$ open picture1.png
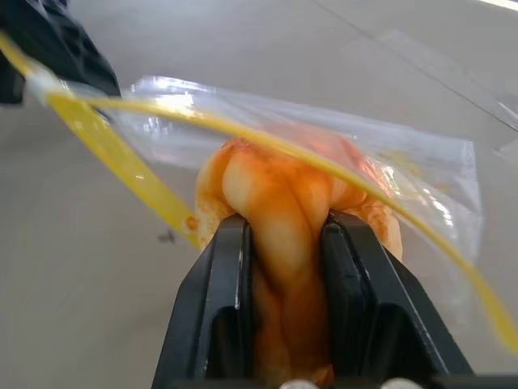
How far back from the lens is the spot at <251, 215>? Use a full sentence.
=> Measured from the camera, the spot at <251, 215> is 7.7 cm away.
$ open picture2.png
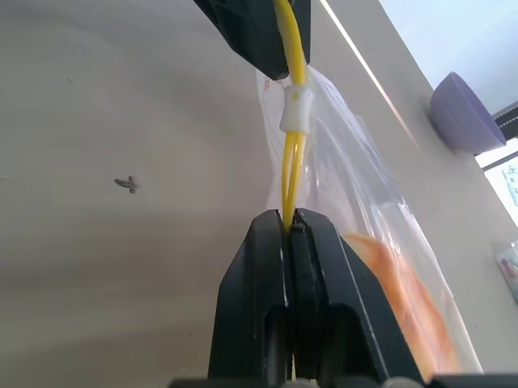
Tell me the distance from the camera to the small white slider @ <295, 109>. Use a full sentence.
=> The estimated depth of the small white slider @ <295, 109> from the camera is 8.8 cm.
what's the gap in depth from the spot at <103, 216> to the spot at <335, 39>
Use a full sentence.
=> Along the optical axis, the spot at <335, 39> is offset behind the spot at <103, 216> by 27.2 cm.
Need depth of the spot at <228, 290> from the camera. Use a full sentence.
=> By my estimate, the spot at <228, 290> is 6.5 cm from the camera.
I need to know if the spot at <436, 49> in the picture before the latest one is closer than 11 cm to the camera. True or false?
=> False
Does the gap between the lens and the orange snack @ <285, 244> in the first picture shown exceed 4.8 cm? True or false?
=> True
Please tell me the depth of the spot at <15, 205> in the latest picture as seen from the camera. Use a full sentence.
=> The estimated depth of the spot at <15, 205> in the latest picture from the camera is 9.8 cm.
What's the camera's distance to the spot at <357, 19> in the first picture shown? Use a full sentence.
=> Seen from the camera, the spot at <357, 19> in the first picture shown lies at a depth of 28.5 cm.
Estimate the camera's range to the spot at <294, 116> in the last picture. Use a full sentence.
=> Measured from the camera, the spot at <294, 116> in the last picture is 8.8 cm away.
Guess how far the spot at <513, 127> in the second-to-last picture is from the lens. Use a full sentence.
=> The spot at <513, 127> in the second-to-last picture appears at a camera distance of 19.7 cm.
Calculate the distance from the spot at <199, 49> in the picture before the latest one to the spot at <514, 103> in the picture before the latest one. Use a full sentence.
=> The estimated distance from the spot at <514, 103> in the picture before the latest one to the spot at <199, 49> in the picture before the latest one is 23.3 cm.
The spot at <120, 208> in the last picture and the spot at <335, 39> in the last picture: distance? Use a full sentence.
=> The spot at <120, 208> in the last picture and the spot at <335, 39> in the last picture sit about 36.3 cm from each other.
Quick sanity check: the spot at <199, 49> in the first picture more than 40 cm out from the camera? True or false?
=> False
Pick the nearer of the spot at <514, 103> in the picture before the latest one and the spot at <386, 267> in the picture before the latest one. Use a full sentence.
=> Looking at the spot at <514, 103> in the picture before the latest one and the spot at <386, 267> in the picture before the latest one, what sits nearer the lens is the spot at <386, 267> in the picture before the latest one.
